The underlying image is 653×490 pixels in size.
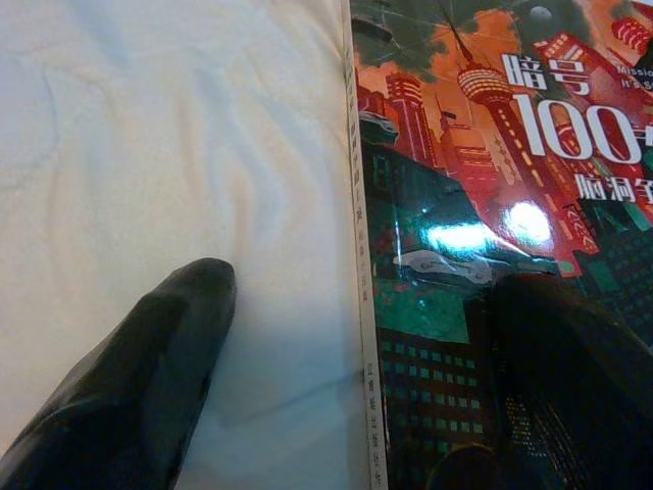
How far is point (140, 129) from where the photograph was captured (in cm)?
12.3

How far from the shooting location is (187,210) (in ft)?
0.37

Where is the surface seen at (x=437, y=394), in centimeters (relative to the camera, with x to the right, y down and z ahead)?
(2.2, 3.1, 8.8)

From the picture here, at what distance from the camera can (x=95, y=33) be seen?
0.14 metres

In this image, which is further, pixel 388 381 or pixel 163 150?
pixel 163 150

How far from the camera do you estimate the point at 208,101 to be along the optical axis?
13.0 cm

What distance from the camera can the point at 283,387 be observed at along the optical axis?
9.6 centimetres

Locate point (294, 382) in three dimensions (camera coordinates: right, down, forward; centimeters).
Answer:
(-0.9, 3.2, 9.8)

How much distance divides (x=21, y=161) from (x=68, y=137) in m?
0.01

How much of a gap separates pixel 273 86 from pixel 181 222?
5.6 cm

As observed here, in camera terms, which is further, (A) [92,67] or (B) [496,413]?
(A) [92,67]

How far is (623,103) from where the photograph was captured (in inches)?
5.60

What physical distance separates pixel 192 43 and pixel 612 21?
0.16 meters

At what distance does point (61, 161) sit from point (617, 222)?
15.8 cm

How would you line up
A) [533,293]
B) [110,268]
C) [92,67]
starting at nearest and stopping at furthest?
[533,293]
[110,268]
[92,67]

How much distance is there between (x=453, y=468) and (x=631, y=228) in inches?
3.46

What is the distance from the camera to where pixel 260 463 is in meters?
0.09

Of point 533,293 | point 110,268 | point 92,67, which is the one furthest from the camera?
point 92,67

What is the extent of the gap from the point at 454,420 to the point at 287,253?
5.6cm

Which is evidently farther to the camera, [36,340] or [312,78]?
[312,78]

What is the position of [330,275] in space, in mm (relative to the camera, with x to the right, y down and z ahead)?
(-1, 8, 111)

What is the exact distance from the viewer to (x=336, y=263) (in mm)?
113

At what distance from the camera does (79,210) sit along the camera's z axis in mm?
108
